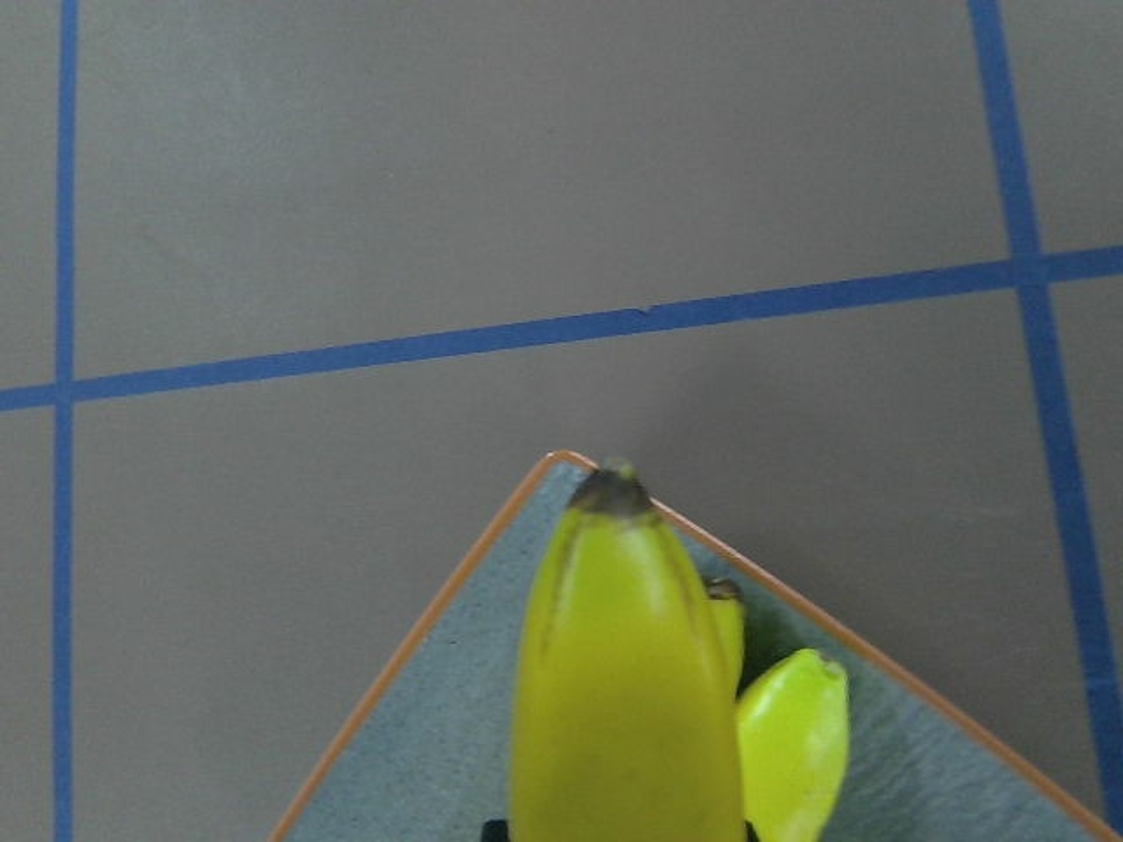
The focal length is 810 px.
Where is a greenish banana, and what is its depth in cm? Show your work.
Location: (622, 723)
Edges: (520, 654), (722, 654)
Size in pixels = 722 − 520 = 202 px
Physical size ≈ 4.5 cm
Distance from the camera = focal length × physical size / size in pixels = 810 × 4.5 / 202 = 18.0 cm
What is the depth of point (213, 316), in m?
0.362
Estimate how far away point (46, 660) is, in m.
0.365
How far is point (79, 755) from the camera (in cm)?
35.5
